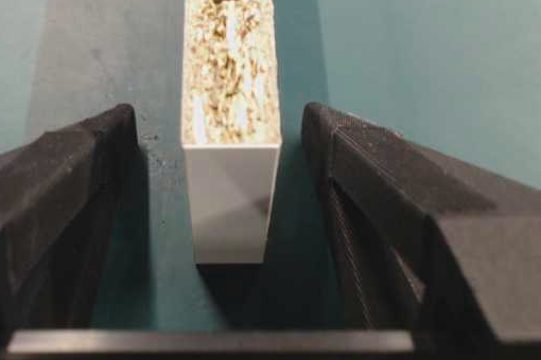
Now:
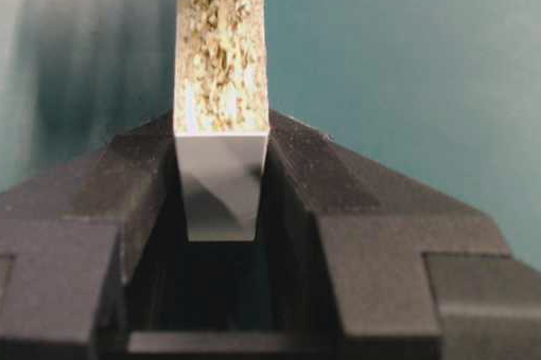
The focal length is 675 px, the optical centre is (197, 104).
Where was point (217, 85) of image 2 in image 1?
[227, 95]
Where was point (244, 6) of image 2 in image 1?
[253, 16]
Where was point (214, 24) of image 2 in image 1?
[223, 34]
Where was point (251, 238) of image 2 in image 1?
[260, 260]
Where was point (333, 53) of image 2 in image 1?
[340, 70]
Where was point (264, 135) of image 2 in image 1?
[275, 145]
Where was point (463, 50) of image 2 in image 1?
[471, 67]
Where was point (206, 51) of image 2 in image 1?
[214, 61]
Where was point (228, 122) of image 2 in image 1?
[238, 133]
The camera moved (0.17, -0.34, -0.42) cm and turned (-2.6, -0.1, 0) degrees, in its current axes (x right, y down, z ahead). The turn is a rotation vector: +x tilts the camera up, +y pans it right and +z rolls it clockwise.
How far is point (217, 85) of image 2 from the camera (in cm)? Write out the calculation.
Same point in image 1: (227, 95)
Lens distortion: small
With the camera's turn undone = (227, 95) rotated by (2.6, 0.1, 0) degrees = (228, 64)
Parallax in y = 64 − 85 = -21 px
Pixels from centre = 64 − 104 = -40 px
Depth = (focal length × move down − pixels from centre × move ahead) / parallax = (675 × (-0.34) − (-40) × (-0.42)) / (-21) = (-229.5 − 16.8) / (-21) = -246.3 / (-21) = 11.7 cm
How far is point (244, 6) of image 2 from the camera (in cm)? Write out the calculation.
Same point in image 1: (253, 16)
Lens distortion: small
With the camera's turn undone = (253, 16) rotated by (2.6, 0.1, 0) degrees = (255, -15)
Parallax in y = -15 − 6 = -21 px
Pixels from centre = -15 − 104 = -119 px
Depth = (focal length × move down − pixels from centre × move ahead) / parallax = (675 × (-0.34) − (-119) × (-0.42)) / (-21) = (-229.5 − 49.98) / (-21) = -279.48 / (-21) = 13.3 cm
